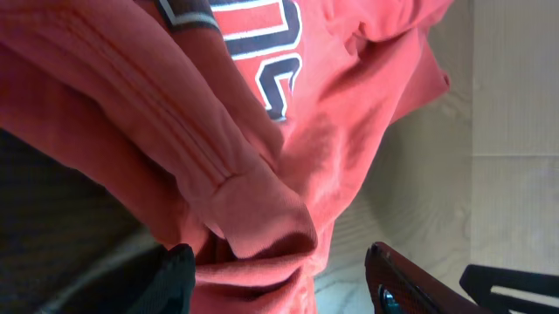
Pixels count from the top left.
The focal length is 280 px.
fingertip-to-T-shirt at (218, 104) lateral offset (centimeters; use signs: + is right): -1.8
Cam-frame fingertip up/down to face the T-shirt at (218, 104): up
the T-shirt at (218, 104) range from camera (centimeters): 8.3
